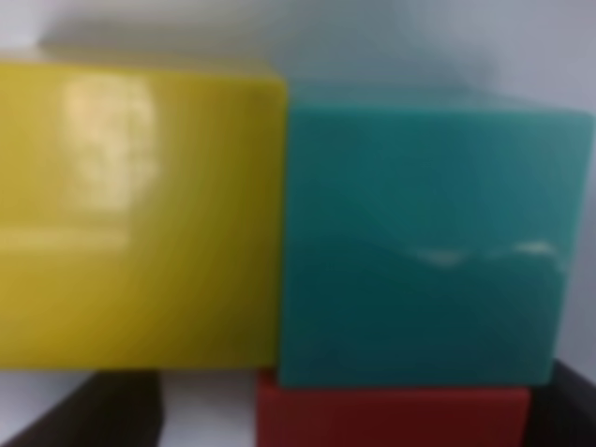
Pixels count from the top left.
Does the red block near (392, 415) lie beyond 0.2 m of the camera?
no
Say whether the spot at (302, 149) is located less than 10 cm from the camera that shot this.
yes
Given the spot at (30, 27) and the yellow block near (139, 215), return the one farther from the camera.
spot at (30, 27)
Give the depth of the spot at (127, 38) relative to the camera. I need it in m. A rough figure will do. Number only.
0.11
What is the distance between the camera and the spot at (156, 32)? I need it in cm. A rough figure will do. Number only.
11
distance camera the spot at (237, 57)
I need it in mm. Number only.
112
